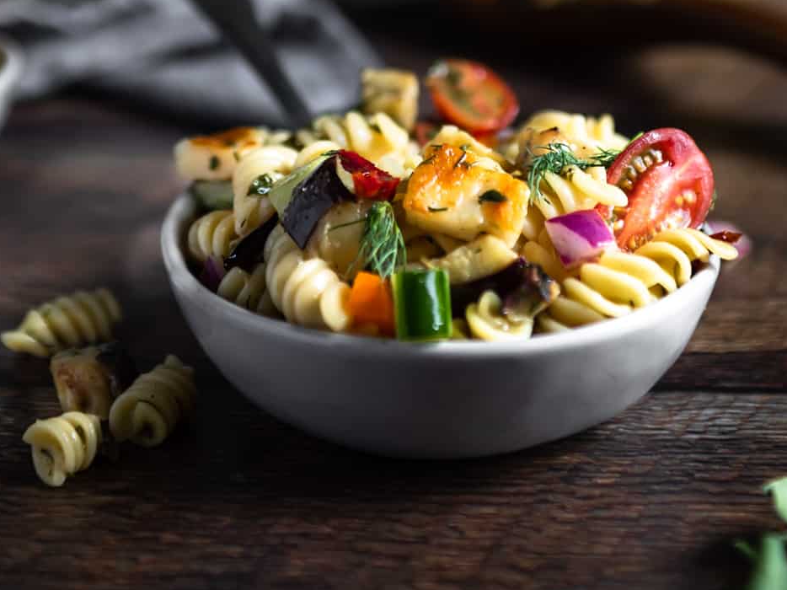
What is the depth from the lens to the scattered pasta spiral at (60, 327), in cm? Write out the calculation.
Edges: (0, 342), (119, 309)
Physical size across the view ~ 2.9 cm
Apparent size = sqrt((119 - 0)**2 + (342 - 309)**2) = 123 px
Focal length ~ 2530 px
Depth = focal length * physical size / apparent size = 2530 * 2.9 / 123 = 59.7 cm
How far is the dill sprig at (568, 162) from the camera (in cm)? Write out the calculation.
Edges: (528, 187), (617, 151)
Physical size across the view ~ 2.1 cm
Apparent size = sqrt((617 - 528)**2 + (187 - 151)**2) = 96 px
Depth = focal length * physical size / apparent size = 2530 * 2.1 / 96 = 55.3 cm
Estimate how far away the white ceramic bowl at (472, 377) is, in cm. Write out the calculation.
Edges: (161, 255), (700, 322)
Physical size across the view ~ 11.2 cm
Apparent size = sqrt((700 - 161)**2 + (322 - 255)**2) = 543 px
Depth = focal length * physical size / apparent size = 2530 * 11.2 / 543 = 52.2 cm
